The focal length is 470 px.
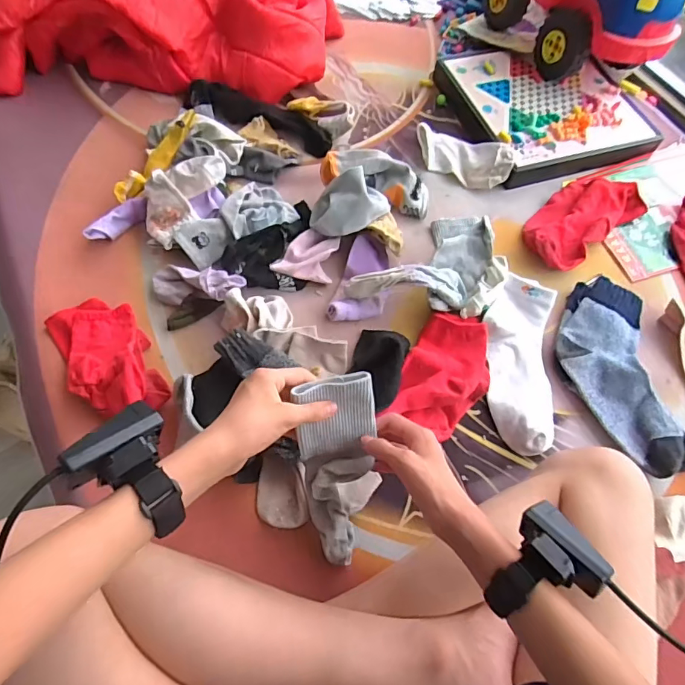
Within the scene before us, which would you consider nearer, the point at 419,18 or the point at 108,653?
the point at 108,653

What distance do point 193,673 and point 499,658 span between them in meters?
0.258

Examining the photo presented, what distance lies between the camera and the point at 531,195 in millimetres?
746

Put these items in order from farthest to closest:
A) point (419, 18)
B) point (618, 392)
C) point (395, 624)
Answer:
point (419, 18) → point (618, 392) → point (395, 624)

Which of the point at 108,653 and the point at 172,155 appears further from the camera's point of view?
the point at 172,155

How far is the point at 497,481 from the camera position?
55.1cm

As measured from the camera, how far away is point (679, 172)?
0.802 meters

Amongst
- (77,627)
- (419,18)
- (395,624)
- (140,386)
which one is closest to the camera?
(77,627)

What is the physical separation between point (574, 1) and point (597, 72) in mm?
141

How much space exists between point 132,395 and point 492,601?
1.357 feet

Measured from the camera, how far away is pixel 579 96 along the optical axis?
2.663ft

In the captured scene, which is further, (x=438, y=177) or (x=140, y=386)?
(x=438, y=177)

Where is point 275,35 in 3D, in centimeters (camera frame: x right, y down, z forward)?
(-10.6, -48.4, 74.0)

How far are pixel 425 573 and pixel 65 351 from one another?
1.618 feet

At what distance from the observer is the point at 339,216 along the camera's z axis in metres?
0.642

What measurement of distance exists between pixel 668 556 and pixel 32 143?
1.023 metres

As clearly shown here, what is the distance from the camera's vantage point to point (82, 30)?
2.490 ft

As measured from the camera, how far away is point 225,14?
75.2cm

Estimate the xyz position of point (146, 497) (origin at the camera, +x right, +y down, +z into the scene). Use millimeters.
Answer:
(-130, 103, 312)

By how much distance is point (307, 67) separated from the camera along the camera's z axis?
0.777 metres

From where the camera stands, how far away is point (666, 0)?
0.703 metres

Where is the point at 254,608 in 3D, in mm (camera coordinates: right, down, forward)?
(-76, 228, 401)

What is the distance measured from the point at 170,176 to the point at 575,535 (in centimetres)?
63.7
